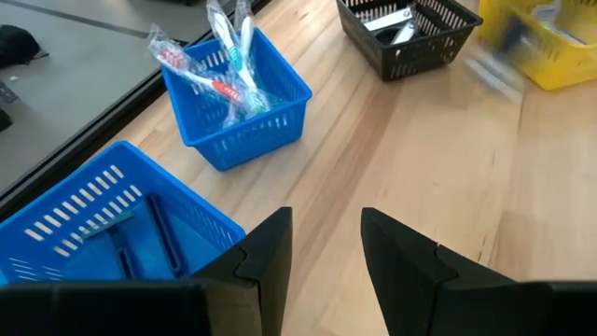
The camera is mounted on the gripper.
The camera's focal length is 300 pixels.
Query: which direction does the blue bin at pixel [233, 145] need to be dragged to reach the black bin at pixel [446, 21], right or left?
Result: right
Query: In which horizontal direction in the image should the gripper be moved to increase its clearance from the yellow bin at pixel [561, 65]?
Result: left
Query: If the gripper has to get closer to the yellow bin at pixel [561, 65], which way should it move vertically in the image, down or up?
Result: up
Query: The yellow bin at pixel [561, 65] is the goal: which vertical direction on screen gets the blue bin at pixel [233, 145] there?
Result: up
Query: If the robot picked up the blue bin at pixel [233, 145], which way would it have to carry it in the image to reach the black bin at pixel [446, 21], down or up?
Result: up
